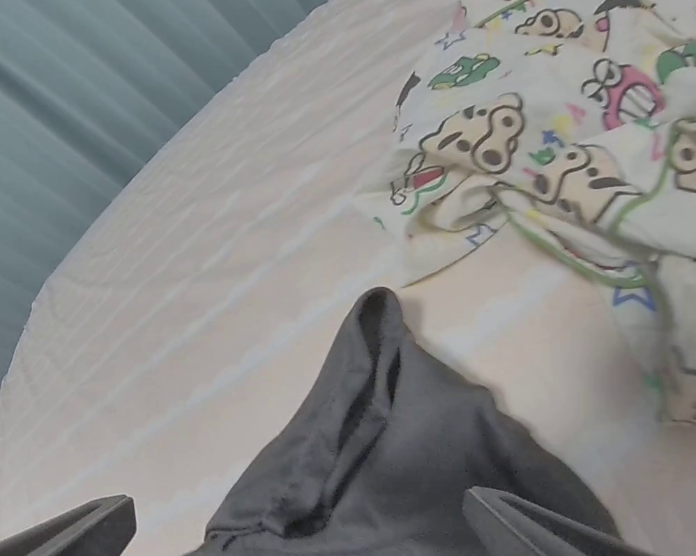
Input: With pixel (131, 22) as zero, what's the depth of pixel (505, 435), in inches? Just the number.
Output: -30.7
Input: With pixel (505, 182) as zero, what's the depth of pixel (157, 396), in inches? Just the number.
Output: 4.6
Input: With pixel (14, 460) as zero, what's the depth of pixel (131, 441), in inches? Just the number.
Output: -5.8
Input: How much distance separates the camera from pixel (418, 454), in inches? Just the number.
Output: 5.4
